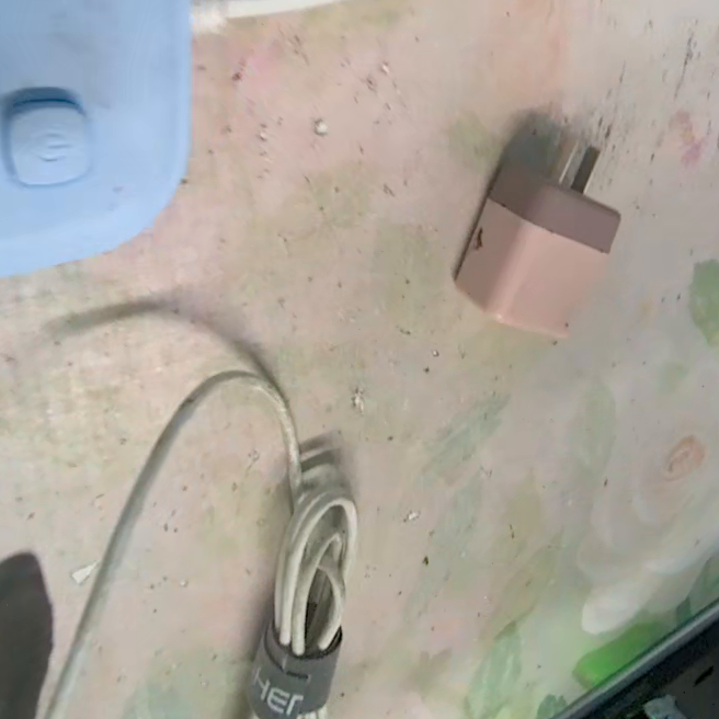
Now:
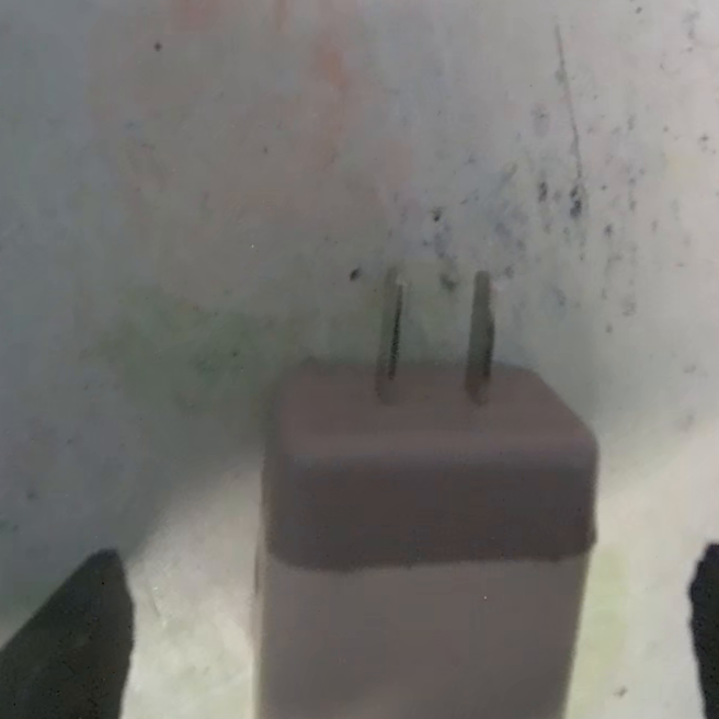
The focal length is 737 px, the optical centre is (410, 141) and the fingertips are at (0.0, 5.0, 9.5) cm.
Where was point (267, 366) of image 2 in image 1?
[496, 159]
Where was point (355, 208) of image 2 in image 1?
[544, 106]
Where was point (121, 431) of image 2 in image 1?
[442, 167]
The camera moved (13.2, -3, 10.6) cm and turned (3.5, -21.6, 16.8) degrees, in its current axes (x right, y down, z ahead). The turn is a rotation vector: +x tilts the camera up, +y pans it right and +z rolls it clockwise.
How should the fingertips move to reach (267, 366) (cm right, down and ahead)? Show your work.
Match in image 1: (496, 159)
Lens distortion: small
With the camera's turn undone = (496, 159) rotated by (-3.5, 21.6, -16.8) degrees = (811, 136)
Disparity in x = 811 − 267 = 544 px
Pixels from centre = 811 − 410 = 401 px
Depth = (focal length × move right − pixels from centre × move ahead) / disparity = (737 × 13.2 − 401 × 10.6) / 544 = (9728.4 − 4250.6) / 544 = 5477.8 / 544 = 10.1 cm
Right of the camera ≈ -1.9 cm
Down from the camera ≈ 2.9 cm
From the fingertips = (right, down, depth) − fingertips = (-1.9, 2.9, 10.1) − (0.0, 5.0, 9.5) = (-1.9, -2.1, 0.6) cm
Between the fingers? maybe
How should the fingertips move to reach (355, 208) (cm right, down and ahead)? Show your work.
Match in image 1: (544, 106)
Lens distortion: small
With the camera's turn undone = (544, 106) rotated by (-3.5, 21.6, -16.8) degrees = (851, 61)
Disparity in x = 851 − 355 = 496 px
Pixels from centre = 851 − 410 = 441 px
Depth = (focal length × move right − pixels from centre × move ahead) / disparity = (737 × 13.2 − 441 × 10.6) / 496 = (9728.4 − 4674.6) / 496 = 5053.8 / 496 = 10.2 cm
Right of the camera = (x − centre x) × depth / focal length = (355 − 410) × 10.2 / 737 = -0.8 cm
Down from the camera = (y − centre y) × depth / focal length = (208 − 141) × 10.2 / 737 = 0.9 cm
From the fingertips = (right, down, depth) − fingertips = (-0.8, 0.9, 10.2) − (0.0, 5.0, 9.5) = (-0.8, -4.1, 0.7) cm
Between the fingers? no
